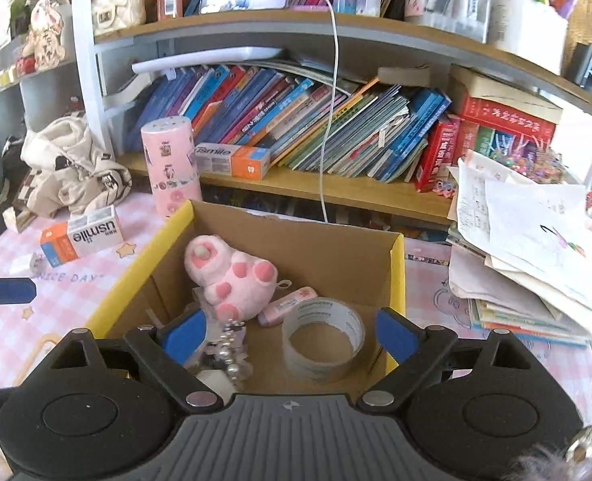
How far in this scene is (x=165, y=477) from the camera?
3.3cm

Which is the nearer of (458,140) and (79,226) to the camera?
(79,226)

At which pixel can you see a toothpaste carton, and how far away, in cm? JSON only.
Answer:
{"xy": [84, 236], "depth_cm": 39.5}

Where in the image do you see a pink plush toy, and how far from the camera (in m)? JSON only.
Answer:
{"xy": [229, 278], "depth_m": 0.305}

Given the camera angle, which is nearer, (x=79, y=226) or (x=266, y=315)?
(x=266, y=315)

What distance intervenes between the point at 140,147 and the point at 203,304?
48.1 centimetres

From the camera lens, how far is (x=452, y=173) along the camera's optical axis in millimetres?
394

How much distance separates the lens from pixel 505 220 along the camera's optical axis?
0.319 metres

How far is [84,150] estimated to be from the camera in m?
0.480

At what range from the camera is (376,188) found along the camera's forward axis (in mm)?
521

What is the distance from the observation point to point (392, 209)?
485mm

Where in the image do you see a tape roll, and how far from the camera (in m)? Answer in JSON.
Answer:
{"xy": [323, 344], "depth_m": 0.322}

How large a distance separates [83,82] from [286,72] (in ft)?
1.323

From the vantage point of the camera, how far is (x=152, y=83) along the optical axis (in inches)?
19.82

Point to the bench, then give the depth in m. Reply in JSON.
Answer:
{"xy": [78, 290], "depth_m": 0.356}

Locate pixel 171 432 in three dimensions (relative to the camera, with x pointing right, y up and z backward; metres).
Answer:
(-0.023, -0.036, -0.045)

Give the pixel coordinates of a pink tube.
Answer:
(287,306)

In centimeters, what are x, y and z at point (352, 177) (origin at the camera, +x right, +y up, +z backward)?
(10.5, 11.7, -54.5)

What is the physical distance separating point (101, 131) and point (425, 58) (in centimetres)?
66.0

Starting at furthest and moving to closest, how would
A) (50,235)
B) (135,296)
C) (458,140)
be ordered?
(458,140), (50,235), (135,296)

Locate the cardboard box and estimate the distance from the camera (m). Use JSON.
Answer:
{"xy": [396, 270], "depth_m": 0.266}

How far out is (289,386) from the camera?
0.283m

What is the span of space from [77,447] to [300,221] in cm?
28.5
